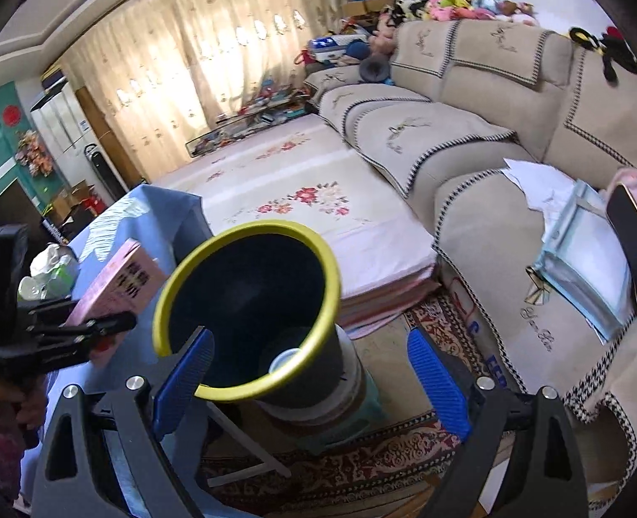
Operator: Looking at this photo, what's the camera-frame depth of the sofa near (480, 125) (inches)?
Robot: Approximately 30.0 inches.
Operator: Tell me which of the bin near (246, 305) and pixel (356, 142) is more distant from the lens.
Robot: Farther: pixel (356, 142)
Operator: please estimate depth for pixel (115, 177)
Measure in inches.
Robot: It's roughly 72.8 inches from the lens.
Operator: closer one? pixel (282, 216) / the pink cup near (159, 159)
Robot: The camera can't see the pink cup from here.
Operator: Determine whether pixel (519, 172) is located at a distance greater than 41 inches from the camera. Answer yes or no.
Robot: No
